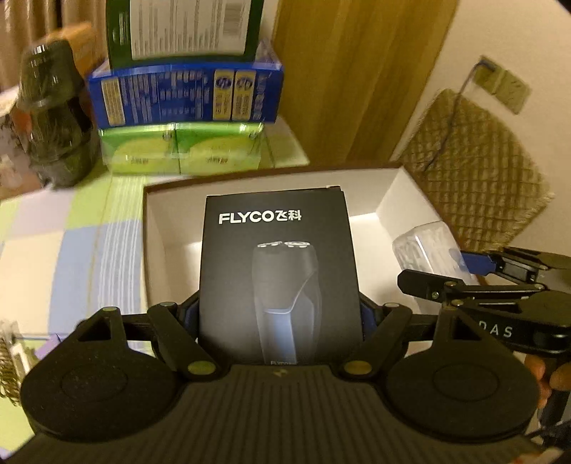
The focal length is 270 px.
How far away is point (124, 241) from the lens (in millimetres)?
326

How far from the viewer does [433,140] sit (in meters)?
0.613

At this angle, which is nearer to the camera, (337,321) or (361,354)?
(361,354)

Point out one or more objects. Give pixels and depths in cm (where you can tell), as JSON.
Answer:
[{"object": "floss case", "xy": [425, 246]}, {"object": "black FLYCO shaver box", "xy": [278, 271], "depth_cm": 12.0}, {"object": "open white-lined cardboard box", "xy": [157, 228]}, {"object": "dark jar", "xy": [54, 114]}]

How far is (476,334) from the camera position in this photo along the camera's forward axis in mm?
65

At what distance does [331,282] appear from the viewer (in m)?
0.118

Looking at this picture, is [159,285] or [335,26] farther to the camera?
[335,26]

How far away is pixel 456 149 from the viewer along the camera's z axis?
1.821 feet

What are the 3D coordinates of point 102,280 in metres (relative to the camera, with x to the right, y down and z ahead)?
(-0.230, 0.070, 0.285)

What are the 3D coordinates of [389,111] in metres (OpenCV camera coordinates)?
(0.329, -0.346, 0.698)

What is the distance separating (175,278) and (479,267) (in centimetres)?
32.6

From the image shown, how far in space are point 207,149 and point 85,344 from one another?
36.0 cm

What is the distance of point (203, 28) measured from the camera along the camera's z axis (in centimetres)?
24.9

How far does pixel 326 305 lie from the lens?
11.3 centimetres

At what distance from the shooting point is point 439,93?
1.839ft

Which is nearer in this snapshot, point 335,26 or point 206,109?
point 206,109

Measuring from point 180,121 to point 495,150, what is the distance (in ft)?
2.154

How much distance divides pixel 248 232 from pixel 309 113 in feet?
1.916
